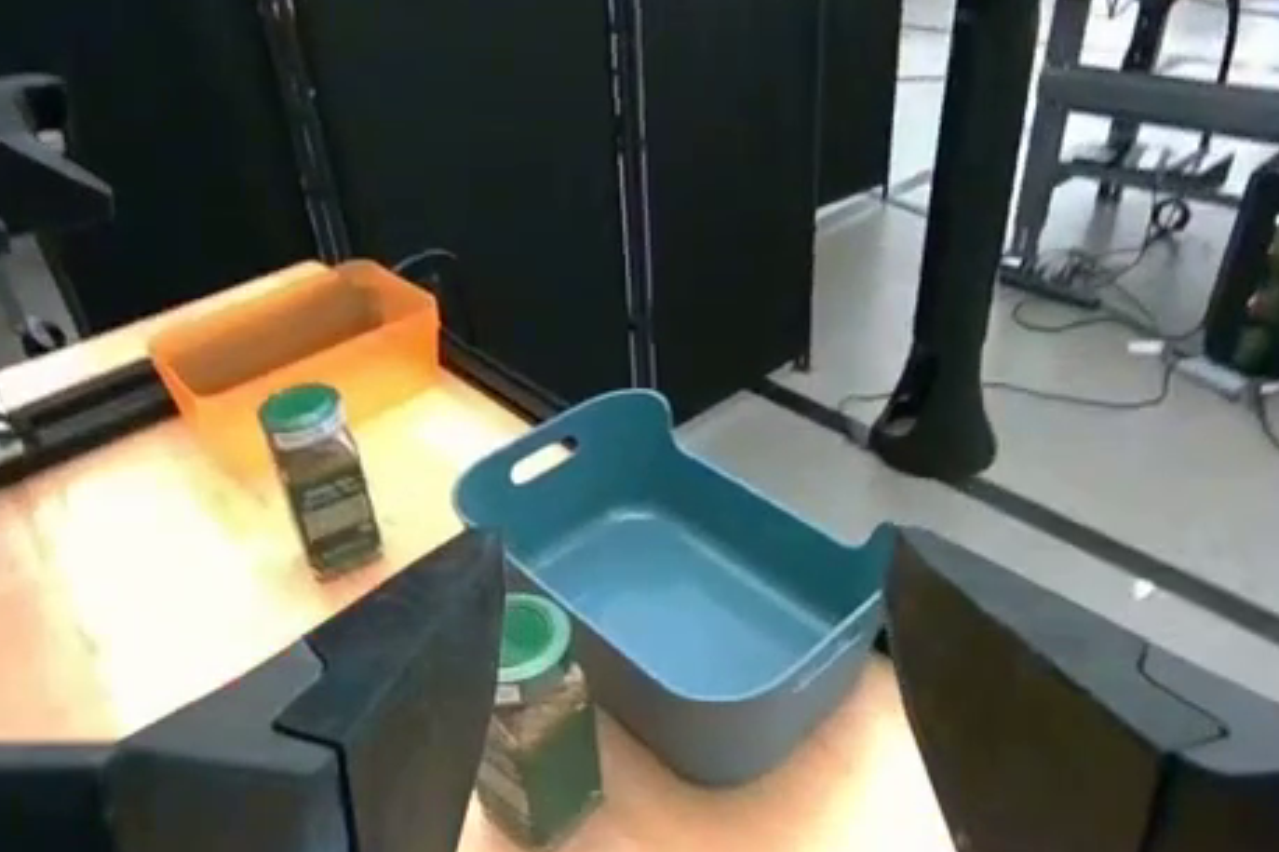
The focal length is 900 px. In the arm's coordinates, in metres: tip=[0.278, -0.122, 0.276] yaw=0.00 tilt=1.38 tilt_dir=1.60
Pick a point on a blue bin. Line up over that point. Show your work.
Blue bin: pixel (724, 607)
Spot straight below the gripper: below the picture
Gap right in the picture ≈ 0.013 m
Gap up in the picture ≈ 0.267 m
Picture right, in the arm's axes = (cos(yaw), sin(yaw)) = (cos(0.00), sin(0.00)) = (1.000, 0.000)
Picture up, in the arm's axes = (-sin(yaw), cos(yaw)) = (0.000, 1.000)
Move = gap right × picture right + gap up × picture up = 0.013 × (1.000, 0.000) + 0.267 × (0.000, 1.000) = (0.013, 0.267) m
Goal = tip + move = (0.278, -0.122) + (0.013, 0.267) = (0.291, 0.145) m
Distance to move = √(0.013² + 0.267²) = 0.267 m
Lined up already (within 0.02 m)? 0.267 ≥ 0.02, so no
